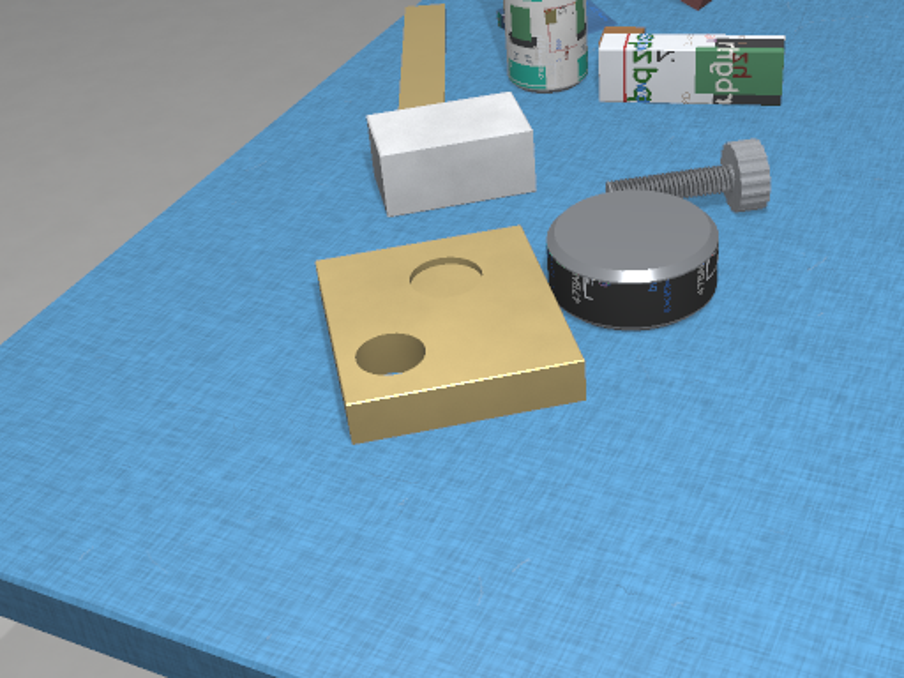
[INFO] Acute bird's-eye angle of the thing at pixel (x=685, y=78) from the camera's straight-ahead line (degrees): 74 degrees
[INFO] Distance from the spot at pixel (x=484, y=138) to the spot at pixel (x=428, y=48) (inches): 8 inches
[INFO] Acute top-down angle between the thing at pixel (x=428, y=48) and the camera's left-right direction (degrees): 90 degrees
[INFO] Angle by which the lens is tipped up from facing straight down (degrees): 55 degrees
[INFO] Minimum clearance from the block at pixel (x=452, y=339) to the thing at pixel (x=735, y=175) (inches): 2 inches
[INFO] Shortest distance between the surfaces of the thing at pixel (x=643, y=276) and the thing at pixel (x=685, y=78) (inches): 7 inches
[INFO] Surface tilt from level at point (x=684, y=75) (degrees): 90 degrees
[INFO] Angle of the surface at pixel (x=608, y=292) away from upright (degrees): 0 degrees
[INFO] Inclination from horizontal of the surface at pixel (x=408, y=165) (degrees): 90 degrees
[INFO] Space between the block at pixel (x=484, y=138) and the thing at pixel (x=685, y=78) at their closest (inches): 3 inches
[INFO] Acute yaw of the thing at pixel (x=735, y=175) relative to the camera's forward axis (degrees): 86 degrees
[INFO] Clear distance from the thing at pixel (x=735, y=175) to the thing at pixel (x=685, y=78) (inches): 4 inches
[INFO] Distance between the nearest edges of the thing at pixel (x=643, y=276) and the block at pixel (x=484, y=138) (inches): 3 inches
